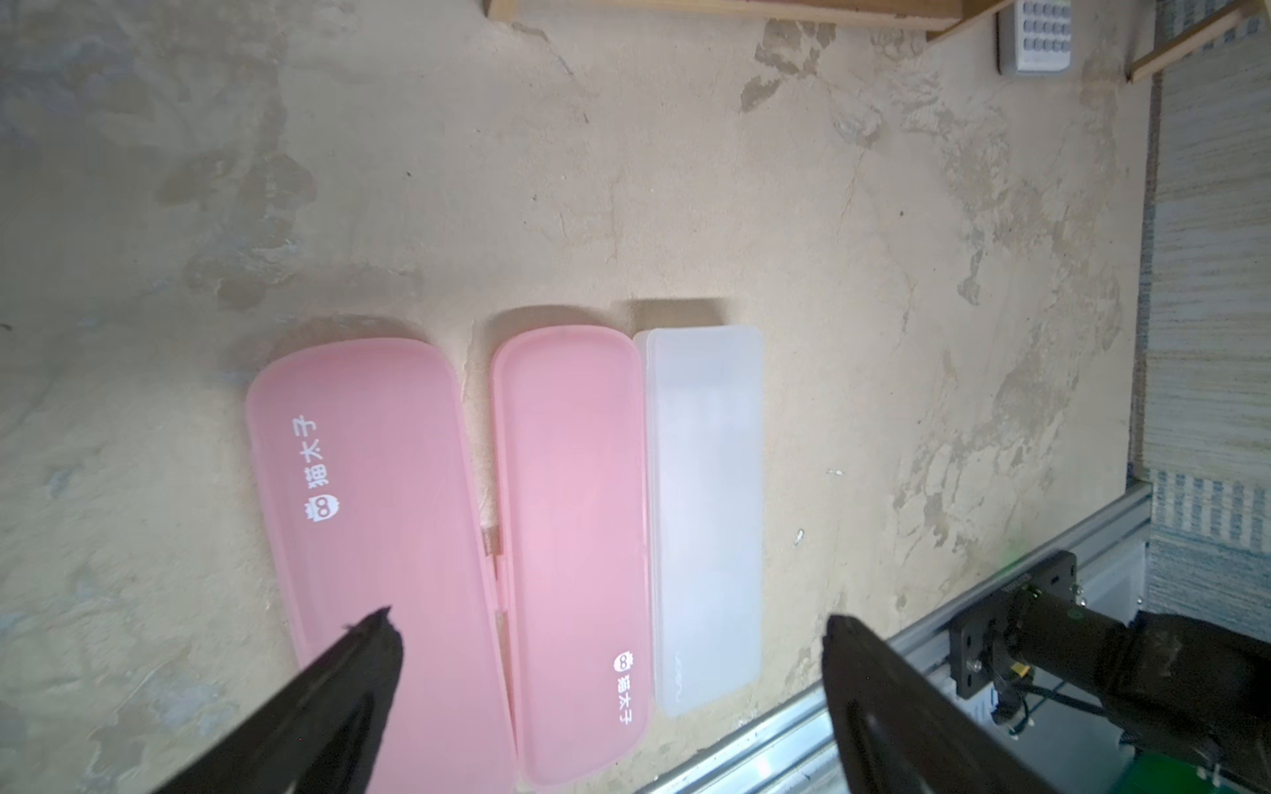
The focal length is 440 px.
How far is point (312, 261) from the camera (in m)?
0.176
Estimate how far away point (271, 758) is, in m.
0.059
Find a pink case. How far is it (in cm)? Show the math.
Location: (566, 376)
Endpoints: (499, 558), (647, 552)
Apparent span = sqrt((647 - 499)**2 + (558 - 552)**2) = 148 px
Actual span ~ 7.6 cm
Distance from the camera = focal length * actual span / apparent span = 440 * 7.6 / 148 = 22.6 cm
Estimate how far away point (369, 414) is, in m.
0.173
